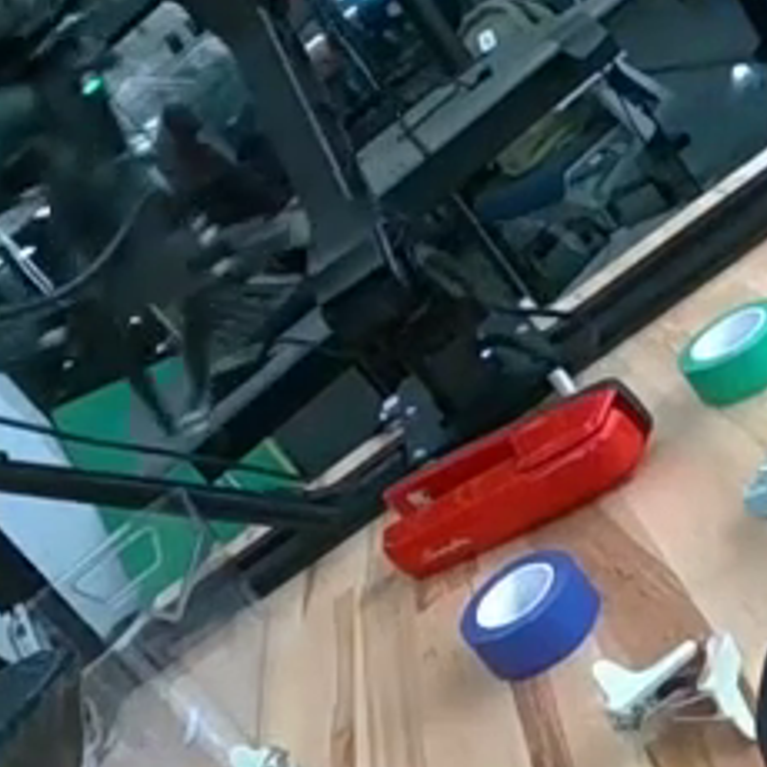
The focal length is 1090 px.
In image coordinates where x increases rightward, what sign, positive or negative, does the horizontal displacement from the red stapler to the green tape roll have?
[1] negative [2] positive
2
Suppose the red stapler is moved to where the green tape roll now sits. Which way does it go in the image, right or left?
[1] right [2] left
1
